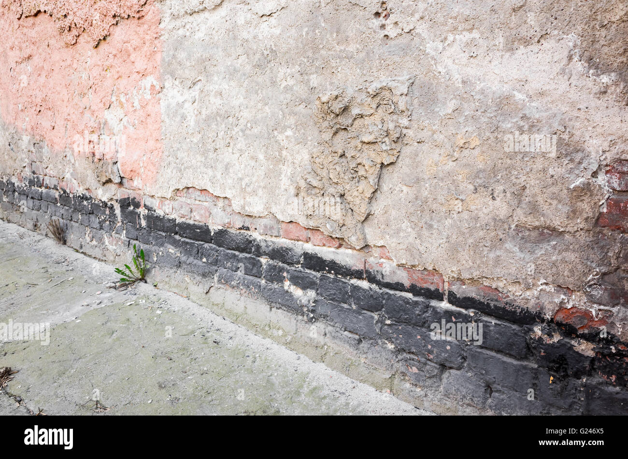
please estimate depth for the black painted brick located at (494,308) 921 millimeters
Determine the additional camera distance of the weed sprouting from crack located at (132,272) over the exposed brick located at (406,279). 624 millimeters
In this picture, how far from the camera is the red brick located at (579,319)? 840 millimeters
distance from camera to the spot at (102,347)? 1260 millimeters
Tell me the distance from the camera to the spot at (621,43). 761 millimeters
Judge whether the spot at (157,221) lies more than 3000 millimeters away from the camera. Reply YES or NO. NO
